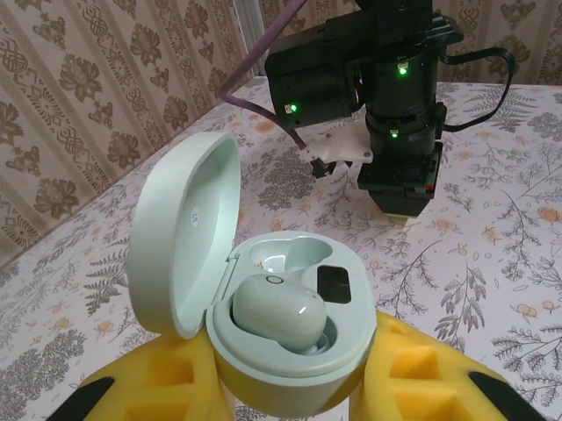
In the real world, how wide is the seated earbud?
14 millimeters
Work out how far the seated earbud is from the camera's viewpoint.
70 millimeters
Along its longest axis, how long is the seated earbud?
21 millimeters
